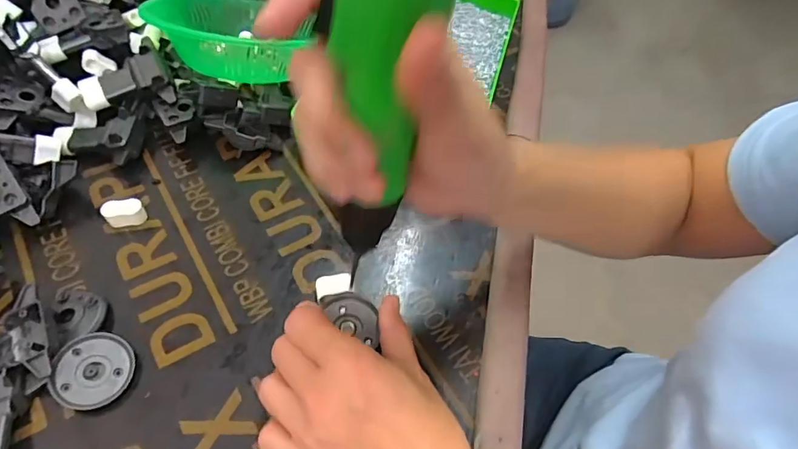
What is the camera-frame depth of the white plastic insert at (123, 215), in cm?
34.6
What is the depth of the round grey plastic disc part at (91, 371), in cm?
28.8
